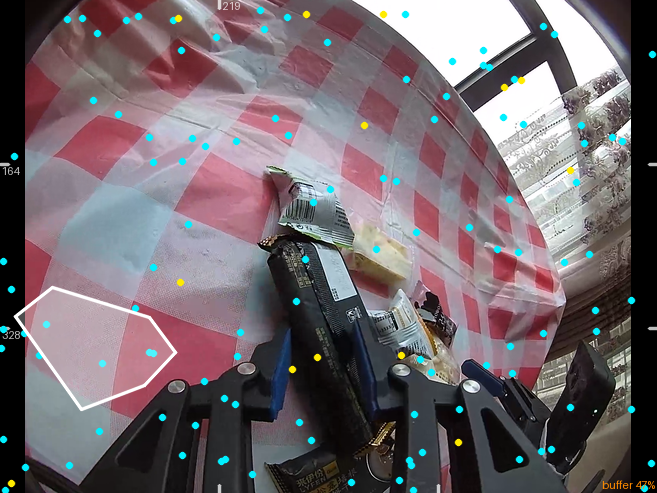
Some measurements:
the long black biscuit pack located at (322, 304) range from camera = 5 in
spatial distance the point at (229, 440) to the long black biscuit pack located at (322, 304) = 3 in
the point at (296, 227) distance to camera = 5 in
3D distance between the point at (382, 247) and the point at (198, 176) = 6 in
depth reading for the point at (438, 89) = 12 in
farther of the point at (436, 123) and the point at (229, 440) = The point at (436, 123)
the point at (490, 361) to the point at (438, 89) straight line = 18 in
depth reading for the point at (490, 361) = 11 in
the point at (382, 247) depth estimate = 7 in
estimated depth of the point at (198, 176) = 5 in
